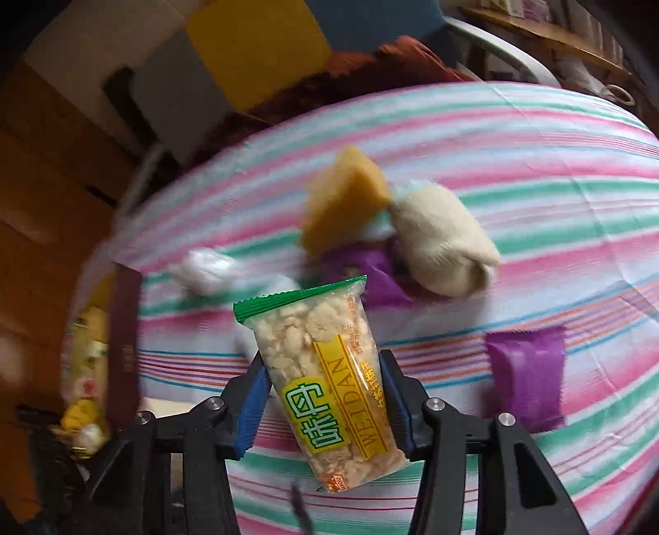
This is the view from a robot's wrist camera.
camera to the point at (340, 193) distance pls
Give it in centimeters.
About 14.5 cm.

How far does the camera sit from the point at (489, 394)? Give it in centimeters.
The point at (489, 394) sits about 11.6 cm away.

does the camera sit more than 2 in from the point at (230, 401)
yep

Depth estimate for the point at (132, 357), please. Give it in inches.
Looks like 9.3 in.

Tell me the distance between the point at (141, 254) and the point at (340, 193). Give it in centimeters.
Around 38.7 cm, point to point.

